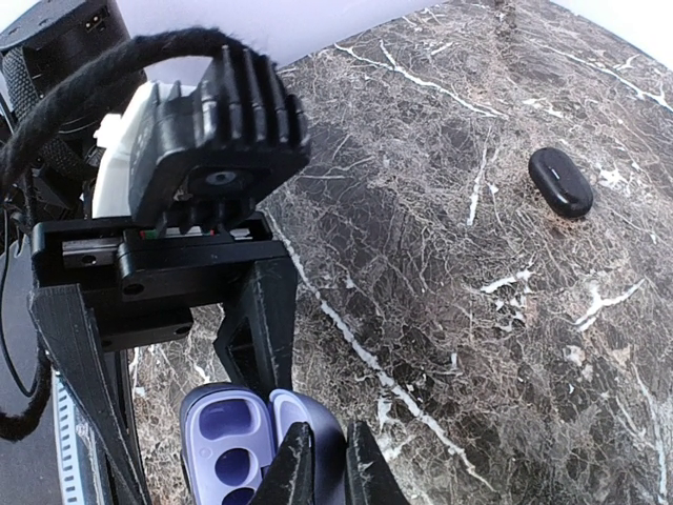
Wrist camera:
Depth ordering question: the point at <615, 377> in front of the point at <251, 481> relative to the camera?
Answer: No.
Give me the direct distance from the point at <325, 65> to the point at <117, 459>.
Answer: 18.8 inches.
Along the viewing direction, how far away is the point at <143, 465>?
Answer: 9.3 inches.
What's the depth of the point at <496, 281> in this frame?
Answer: 9.1 inches.
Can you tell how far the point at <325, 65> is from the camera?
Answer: 17.3 inches.
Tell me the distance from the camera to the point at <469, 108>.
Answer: 12.6 inches.
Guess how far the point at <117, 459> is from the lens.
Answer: 3.4 inches.
